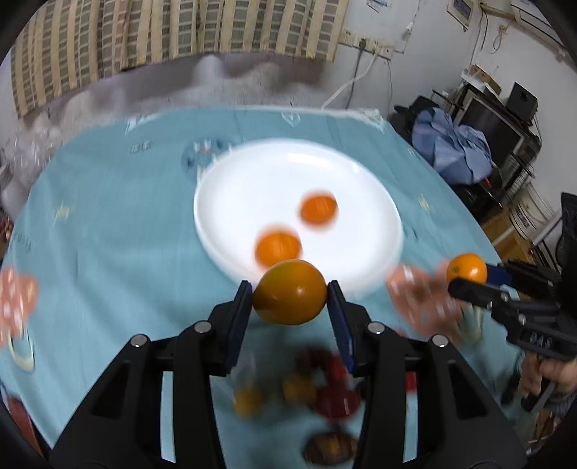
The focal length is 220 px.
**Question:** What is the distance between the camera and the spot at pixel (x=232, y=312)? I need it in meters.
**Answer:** Roughly 0.090 meters from the viewpoint.

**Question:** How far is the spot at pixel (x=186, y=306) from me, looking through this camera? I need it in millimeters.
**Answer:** I'd estimate 185 millimeters.

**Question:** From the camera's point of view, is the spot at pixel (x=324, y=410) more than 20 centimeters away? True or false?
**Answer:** false

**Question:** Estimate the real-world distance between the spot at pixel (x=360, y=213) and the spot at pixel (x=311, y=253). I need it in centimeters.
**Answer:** 10.1 centimeters or so.

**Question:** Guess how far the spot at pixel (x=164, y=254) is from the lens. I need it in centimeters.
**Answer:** About 21.2 centimeters.

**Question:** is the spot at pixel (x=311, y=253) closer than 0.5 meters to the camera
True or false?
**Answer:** true

